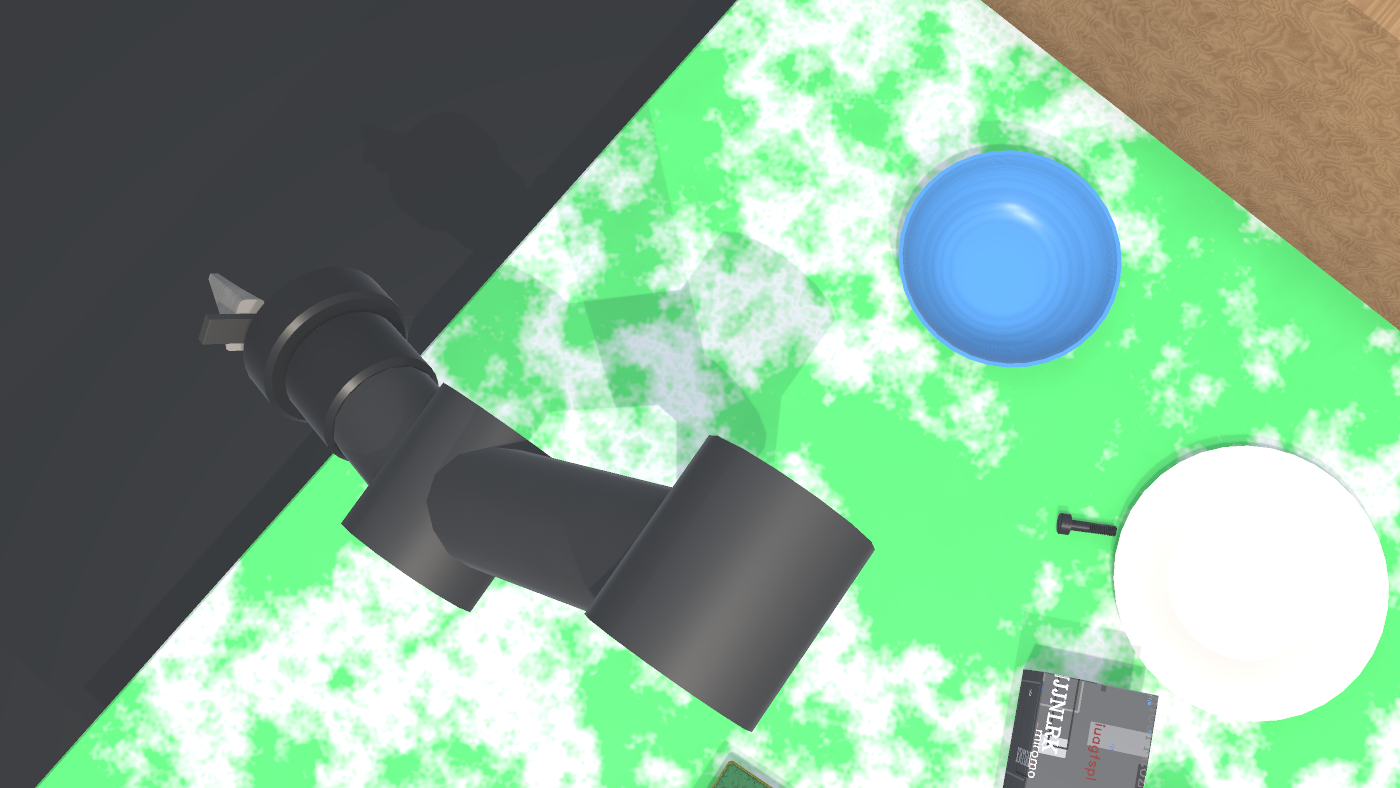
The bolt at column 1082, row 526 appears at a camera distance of 112 cm.
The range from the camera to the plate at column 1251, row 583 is 112 cm.
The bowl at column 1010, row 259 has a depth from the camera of 115 cm.
